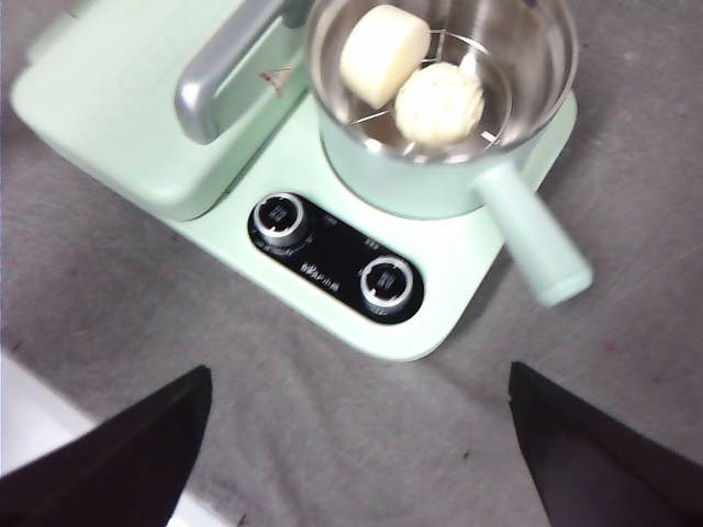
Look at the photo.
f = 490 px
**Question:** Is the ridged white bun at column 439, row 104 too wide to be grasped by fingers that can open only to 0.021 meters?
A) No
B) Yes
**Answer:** B

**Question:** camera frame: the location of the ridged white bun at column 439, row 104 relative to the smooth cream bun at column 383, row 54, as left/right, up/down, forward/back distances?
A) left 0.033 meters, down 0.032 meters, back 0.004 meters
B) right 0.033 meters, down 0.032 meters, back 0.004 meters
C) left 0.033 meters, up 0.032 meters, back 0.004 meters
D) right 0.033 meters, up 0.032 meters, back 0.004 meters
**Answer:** B

